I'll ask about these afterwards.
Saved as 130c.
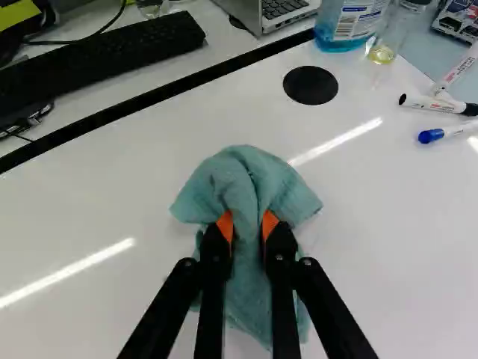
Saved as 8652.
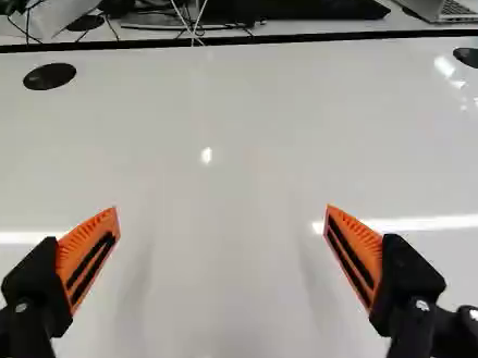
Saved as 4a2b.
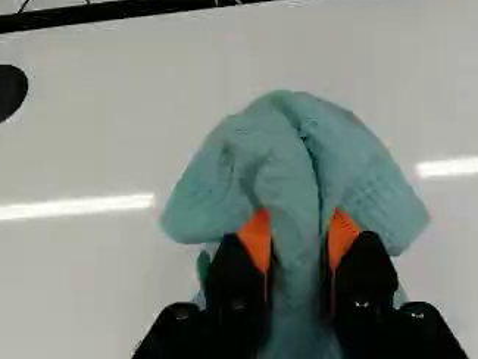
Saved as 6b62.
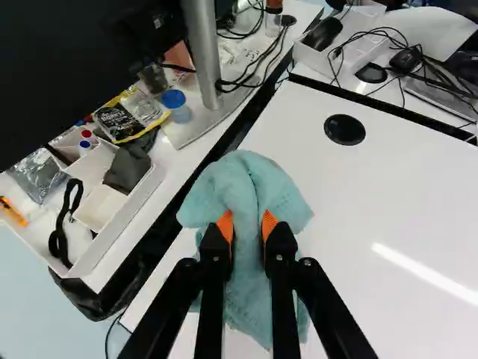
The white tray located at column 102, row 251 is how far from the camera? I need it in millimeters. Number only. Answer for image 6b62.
308
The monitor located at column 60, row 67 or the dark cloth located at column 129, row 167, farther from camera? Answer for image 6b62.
dark cloth
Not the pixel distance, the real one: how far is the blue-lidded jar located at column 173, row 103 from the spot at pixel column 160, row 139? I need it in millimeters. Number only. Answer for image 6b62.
91
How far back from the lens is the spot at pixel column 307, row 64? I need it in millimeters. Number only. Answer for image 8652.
488
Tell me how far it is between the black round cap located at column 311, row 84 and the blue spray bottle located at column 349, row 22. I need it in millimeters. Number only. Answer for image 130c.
111
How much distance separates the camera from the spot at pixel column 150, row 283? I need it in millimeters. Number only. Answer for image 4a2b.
317
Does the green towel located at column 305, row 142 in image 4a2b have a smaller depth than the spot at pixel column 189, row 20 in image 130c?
Yes
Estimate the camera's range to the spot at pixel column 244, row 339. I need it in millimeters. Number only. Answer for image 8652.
225
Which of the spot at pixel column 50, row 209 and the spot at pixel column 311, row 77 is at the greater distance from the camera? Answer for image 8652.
spot at pixel column 311, row 77
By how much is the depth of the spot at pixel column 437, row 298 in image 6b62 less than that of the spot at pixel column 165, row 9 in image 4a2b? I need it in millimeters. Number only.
196
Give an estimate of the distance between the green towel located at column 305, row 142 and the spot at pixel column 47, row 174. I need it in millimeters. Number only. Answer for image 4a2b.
315
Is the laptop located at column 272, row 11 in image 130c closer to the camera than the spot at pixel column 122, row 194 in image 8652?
No
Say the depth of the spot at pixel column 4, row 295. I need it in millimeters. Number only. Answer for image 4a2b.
335
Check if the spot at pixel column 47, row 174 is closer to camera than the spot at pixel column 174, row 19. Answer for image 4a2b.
Yes
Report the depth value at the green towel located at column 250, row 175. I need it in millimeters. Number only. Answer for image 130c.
147
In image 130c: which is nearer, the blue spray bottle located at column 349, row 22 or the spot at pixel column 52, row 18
blue spray bottle located at column 349, row 22
